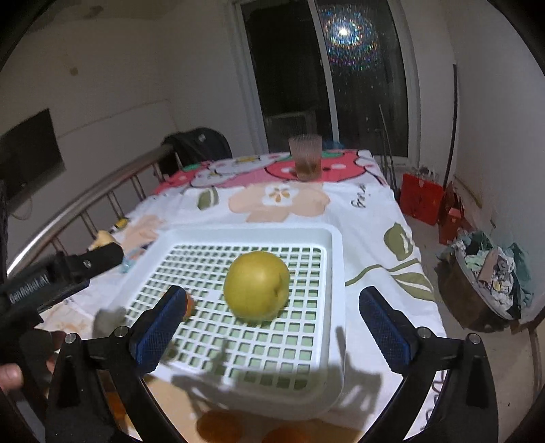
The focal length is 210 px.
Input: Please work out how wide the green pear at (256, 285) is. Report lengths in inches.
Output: About 2.6 inches
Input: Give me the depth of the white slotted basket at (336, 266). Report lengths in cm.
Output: About 23.0 centimeters
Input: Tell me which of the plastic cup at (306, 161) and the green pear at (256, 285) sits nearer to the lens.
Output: The green pear
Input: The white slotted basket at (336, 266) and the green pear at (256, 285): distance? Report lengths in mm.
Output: About 99 millimeters
